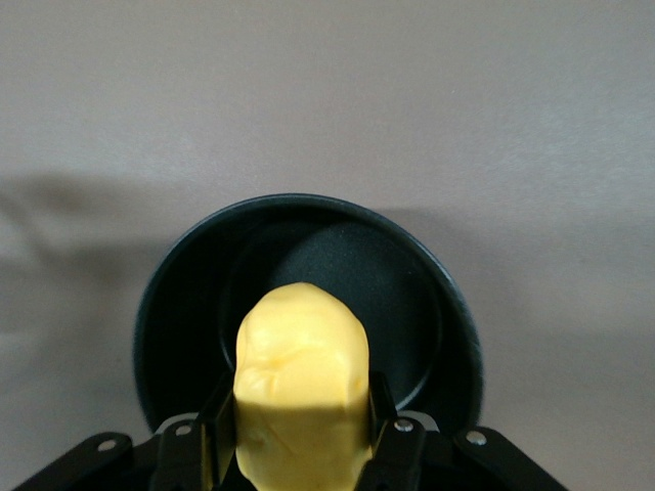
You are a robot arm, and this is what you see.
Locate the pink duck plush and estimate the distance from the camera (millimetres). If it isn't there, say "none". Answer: none
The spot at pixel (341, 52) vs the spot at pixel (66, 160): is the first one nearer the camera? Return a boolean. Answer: True
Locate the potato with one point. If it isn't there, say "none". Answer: (303, 381)
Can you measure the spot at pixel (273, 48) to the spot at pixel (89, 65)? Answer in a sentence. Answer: The distance of the spot at pixel (273, 48) from the spot at pixel (89, 65) is about 137 mm.
